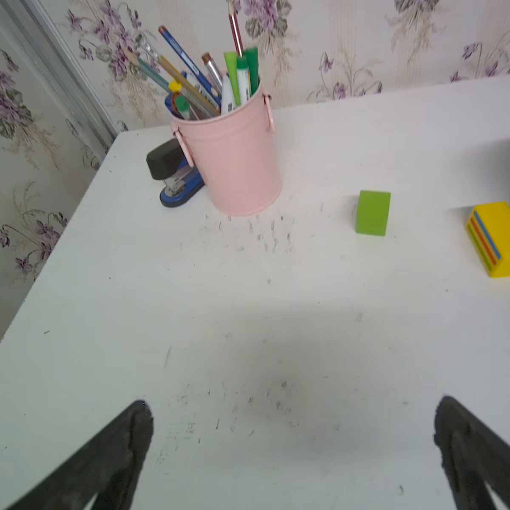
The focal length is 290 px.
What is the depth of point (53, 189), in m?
0.427
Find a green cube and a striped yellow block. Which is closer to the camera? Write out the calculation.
Green cube: pixel (374, 200), depth ~ 27.9 cm
Striped yellow block: pixel (507, 250), depth ~ 22.9 cm
Comparison: 22.9 < 27.9
Answer: striped yellow block
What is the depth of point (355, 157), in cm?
36.7
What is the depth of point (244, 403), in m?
0.222
